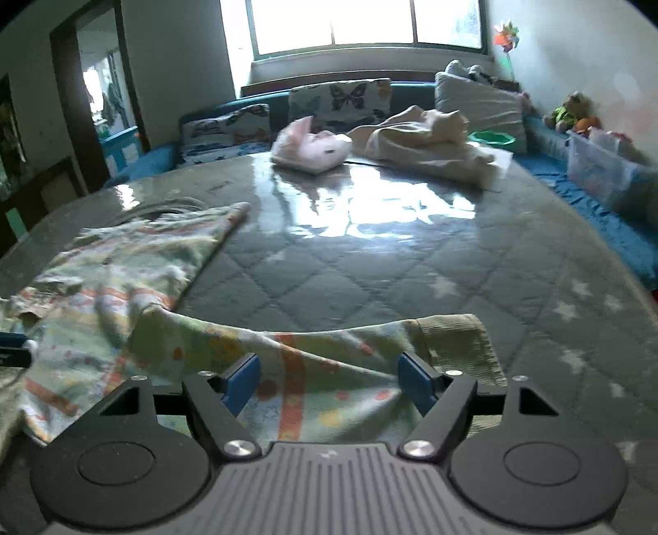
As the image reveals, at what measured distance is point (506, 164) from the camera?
0.411 metres

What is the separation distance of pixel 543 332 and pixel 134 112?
8.613 ft

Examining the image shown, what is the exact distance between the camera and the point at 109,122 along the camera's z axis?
2788mm

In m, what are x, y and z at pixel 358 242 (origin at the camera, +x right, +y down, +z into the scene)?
(0.026, -0.037, 0.274)

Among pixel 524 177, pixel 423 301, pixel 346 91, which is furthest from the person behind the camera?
pixel 346 91

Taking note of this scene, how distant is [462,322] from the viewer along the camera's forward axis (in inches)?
6.72

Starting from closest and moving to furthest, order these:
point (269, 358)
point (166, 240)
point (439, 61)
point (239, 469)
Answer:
1. point (239, 469)
2. point (269, 358)
3. point (166, 240)
4. point (439, 61)

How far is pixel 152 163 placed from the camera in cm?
145.7

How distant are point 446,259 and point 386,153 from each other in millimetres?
251

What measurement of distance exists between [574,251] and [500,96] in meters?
1.835

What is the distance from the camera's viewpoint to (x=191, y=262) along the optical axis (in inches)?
10.49

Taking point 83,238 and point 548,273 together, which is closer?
point 548,273

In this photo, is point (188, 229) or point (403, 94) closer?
point (188, 229)

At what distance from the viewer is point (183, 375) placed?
173 millimetres

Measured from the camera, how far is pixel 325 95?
5.070 ft

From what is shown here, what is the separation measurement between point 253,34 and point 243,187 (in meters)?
2.581

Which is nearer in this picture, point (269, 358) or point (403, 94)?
point (269, 358)

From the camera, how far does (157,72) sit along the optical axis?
1.531 metres

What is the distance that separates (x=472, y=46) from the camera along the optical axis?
1.906 meters

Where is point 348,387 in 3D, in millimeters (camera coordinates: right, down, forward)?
(10, 56, 158)

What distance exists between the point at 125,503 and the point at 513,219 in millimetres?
359

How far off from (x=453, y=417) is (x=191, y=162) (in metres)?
1.871

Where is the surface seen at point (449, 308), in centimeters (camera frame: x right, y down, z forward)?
(8.3, 1.7, 20.0)
